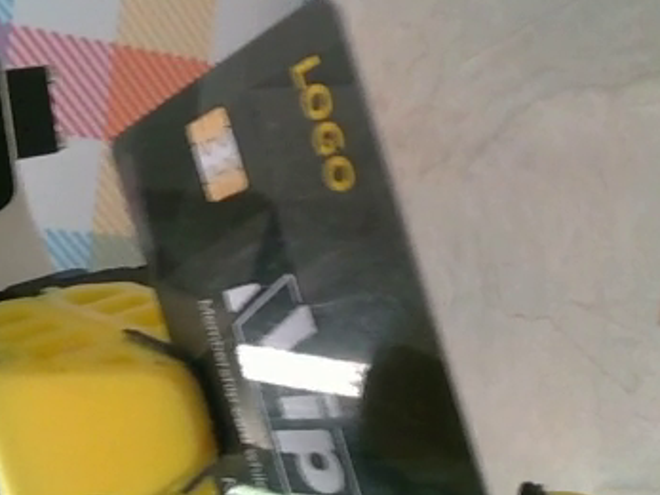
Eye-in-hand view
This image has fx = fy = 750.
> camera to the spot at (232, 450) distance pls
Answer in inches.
4.4
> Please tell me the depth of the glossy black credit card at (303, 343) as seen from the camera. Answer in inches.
3.7
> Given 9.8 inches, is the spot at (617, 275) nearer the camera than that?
no
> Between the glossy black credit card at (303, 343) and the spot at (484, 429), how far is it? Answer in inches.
13.9
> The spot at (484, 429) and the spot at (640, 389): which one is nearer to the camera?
spot at (640, 389)
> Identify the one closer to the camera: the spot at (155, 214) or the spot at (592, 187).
spot at (155, 214)
